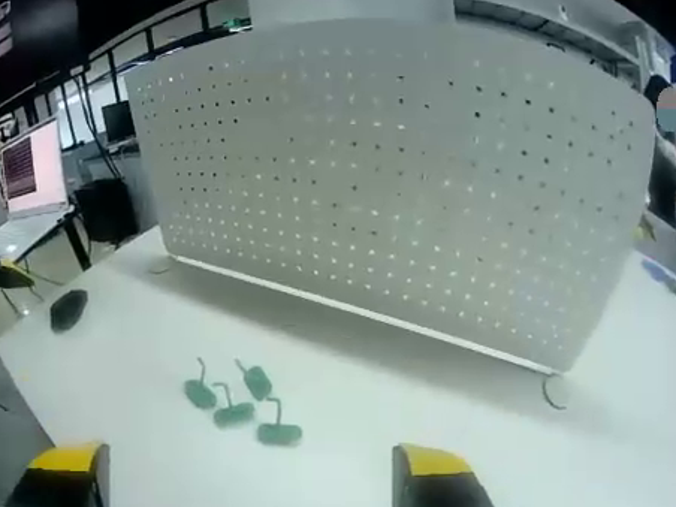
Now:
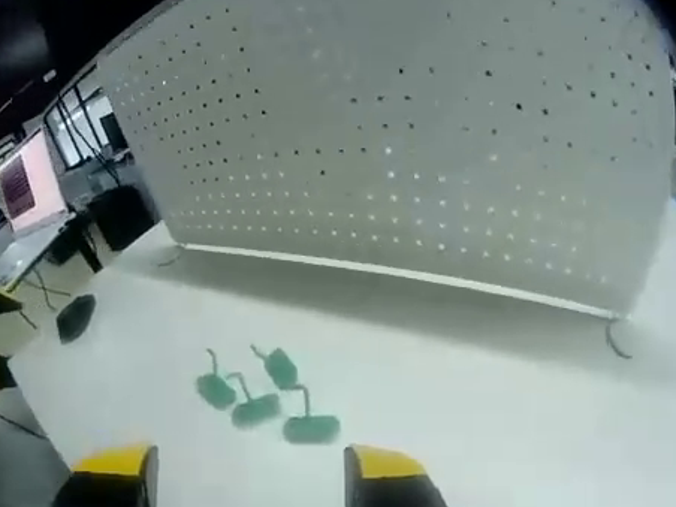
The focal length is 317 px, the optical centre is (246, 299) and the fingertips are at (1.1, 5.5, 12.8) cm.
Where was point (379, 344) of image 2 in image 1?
[342, 372]
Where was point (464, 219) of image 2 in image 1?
[428, 277]
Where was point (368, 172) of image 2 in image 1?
[354, 227]
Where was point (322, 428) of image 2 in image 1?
[288, 434]
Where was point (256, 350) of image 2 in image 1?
[239, 364]
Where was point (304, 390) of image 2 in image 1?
[278, 402]
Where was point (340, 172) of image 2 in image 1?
[330, 223]
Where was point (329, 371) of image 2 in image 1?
[301, 390]
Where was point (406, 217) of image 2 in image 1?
[379, 269]
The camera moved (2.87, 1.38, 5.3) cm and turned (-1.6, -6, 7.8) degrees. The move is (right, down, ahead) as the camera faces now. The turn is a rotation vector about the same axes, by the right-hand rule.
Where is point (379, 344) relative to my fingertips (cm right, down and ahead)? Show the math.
Match in image 1: (342, 372)
Lens distortion: small
Corrected for the turn = (342, 372) rotated by (1.6, 6, -7.8) degrees = (388, 349)
Shift in x = 388 - 379 = 9 px, too small to triangulate
Depth: about 28.4 cm
Right of the camera: about 12.8 cm
Down from the camera: about 4.4 cm
From the fingertips = (right, down, depth) - fingertips = (12.8, 4.4, 28.4) - (1.1, 5.5, 12.8) = (11.7, -1.1, 15.6) cm
Between the fingers? no
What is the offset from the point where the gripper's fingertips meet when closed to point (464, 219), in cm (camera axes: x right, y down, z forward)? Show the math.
Match in image 1: (428, 277)
Lens distortion: too large to triangulate
Depth: about 24.8 cm
Right of the camera: about 21.2 cm
Down from the camera: about -7.8 cm
From the fingertips = (right, down, depth) - fingertips = (21.2, -7.8, 24.8) - (1.1, 5.5, 12.8) = (20.1, -13.3, 12.0) cm
Between the fingers? no
